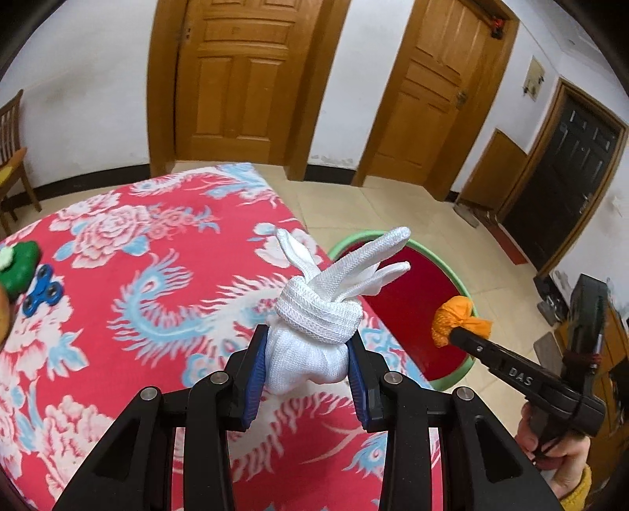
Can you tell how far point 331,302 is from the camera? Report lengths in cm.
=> about 9.5 centimetres
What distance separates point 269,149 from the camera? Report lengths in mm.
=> about 1503 millimetres
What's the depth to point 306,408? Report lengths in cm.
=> about 16.1 centimetres
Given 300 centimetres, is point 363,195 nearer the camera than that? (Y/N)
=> Y
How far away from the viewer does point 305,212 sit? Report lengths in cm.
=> about 129.1 centimetres
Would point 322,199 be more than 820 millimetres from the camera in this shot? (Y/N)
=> Y
